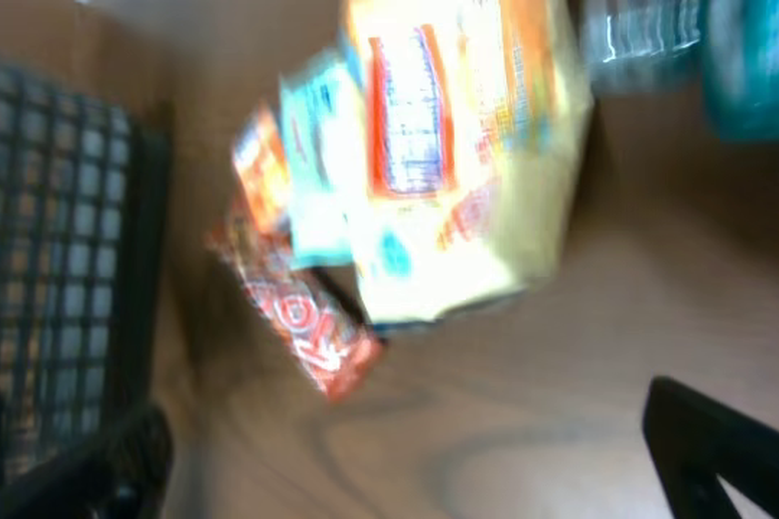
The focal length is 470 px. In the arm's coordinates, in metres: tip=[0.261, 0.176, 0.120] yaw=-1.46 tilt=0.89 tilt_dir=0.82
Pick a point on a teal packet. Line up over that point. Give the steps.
Teal packet: at (318, 88)
Spot straight below the gripper: (591, 389)
Gap right in the image ≈ -0.135 m
Gap up in the image ≈ 0.171 m
Image right, in the arm's axes = (cos(yaw), sin(yaw)) = (cos(-1.46), sin(-1.46)) = (0.111, -0.994)
Image up, in the arm's axes = (-sin(yaw), cos(yaw)) = (0.994, 0.111)
Move = gap right × image right + gap up × image up = -0.135 × (0.111, -0.994) + 0.171 × (0.994, 0.111) = (0.155, 0.153) m
New position = tip + move = (0.261, 0.176) + (0.155, 0.153) = (0.416, 0.329) m
Length of the move = √(0.155² + 0.153²) = 0.218 m
Lined up before the move (within 0.02 m)? 0.218 ≥ 0.02, so no
